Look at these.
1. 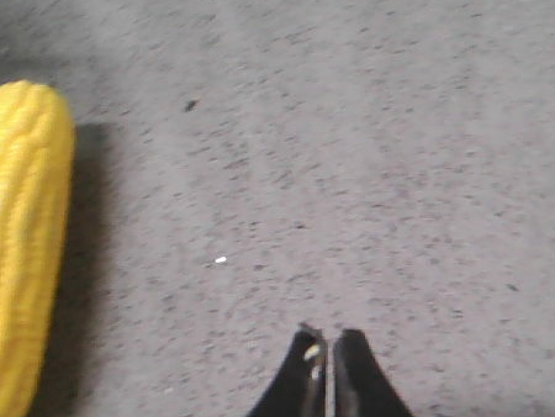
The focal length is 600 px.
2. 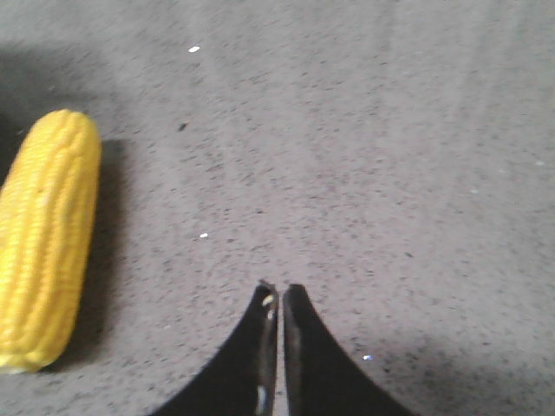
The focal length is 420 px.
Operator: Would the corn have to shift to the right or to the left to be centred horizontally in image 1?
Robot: Right
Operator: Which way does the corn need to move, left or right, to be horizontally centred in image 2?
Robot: Right
